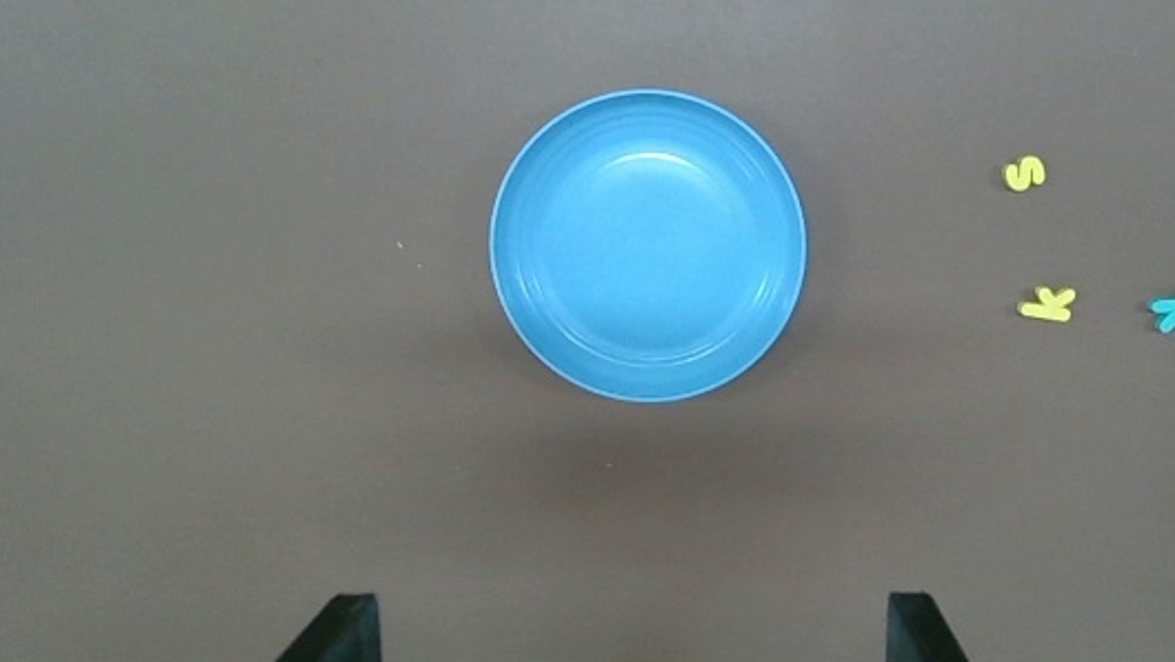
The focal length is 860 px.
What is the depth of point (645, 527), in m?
0.59
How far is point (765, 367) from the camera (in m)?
0.58
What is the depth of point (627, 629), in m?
0.61
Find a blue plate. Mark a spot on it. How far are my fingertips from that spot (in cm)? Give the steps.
Where the fingertips would meet: pixel (636, 612), depth ~ 16.4 cm
Blue plate: pixel (647, 221), depth ~ 55.1 cm
Forward = object depth - fingertip depth = 55.1 - 16.4 = 38.7 cm
Right of the fingertips ~ -1.7 cm
Down from the fingertips ~ -10.5 cm
Distance = sqrt(forward**2 + right**2 + down**2) = sqrt(38.7**2 + (-1.7)**2 + (-10.5)**2) = 40.1 cm
